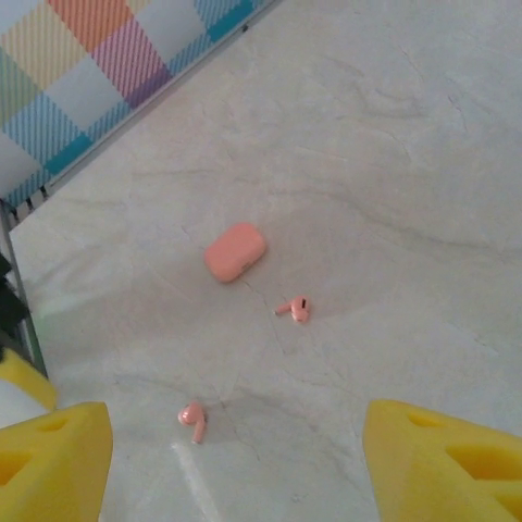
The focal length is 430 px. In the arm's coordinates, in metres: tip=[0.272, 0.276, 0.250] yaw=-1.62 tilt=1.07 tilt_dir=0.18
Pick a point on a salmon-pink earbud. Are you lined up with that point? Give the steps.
Salmon-pink earbud: at (193, 415)
Going straight down, the gripper lands at: (374, 496)
Error right in the picture ~ -0.133 m
Error up in the picture ~ 0.063 m
Picture right, in the arm's axes = (cos(yaw), sin(yaw)) = (cos(-1.62), sin(-1.62)) = (-0.049, -0.999)
Picture up, in the arm's axes = (-sin(yaw), cos(yaw)) = (0.999, -0.049)
Move = error right * picture right + error up * picture up = -0.133 * (-0.049, -0.999) + 0.063 * (0.999, -0.049) = (0.069, 0.130) m
Target = tip + move = (0.272, 0.276) + (0.069, 0.130) = (0.341, 0.406) m
Distance to move = sqrt(0.069**2 + 0.130**2) = 0.147 m
Lined up (within 0.02 m)? 0.147 >= 0.02, so no
